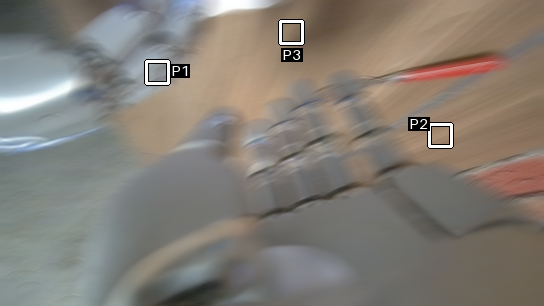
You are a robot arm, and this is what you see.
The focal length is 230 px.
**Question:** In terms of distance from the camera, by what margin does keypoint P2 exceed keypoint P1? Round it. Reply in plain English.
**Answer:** 21 centimeters behind.

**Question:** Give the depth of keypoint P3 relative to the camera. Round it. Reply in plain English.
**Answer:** The depth is 24 centimeters.

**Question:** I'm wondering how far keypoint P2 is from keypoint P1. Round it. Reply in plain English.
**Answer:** Around 43 centimeters.

